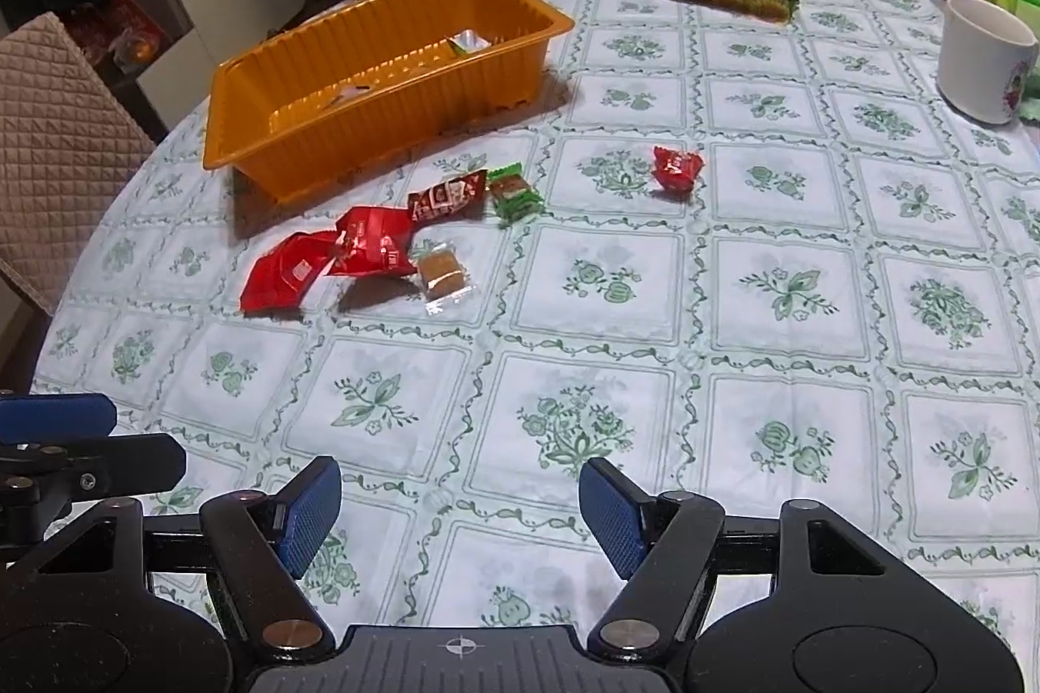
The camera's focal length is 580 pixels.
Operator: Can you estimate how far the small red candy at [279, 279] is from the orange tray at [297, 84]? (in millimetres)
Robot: around 270 mm
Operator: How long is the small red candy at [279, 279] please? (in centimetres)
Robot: around 6.0 cm
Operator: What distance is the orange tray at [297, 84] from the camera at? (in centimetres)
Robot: around 49.5 cm
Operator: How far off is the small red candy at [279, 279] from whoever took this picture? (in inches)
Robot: around 12.8 in
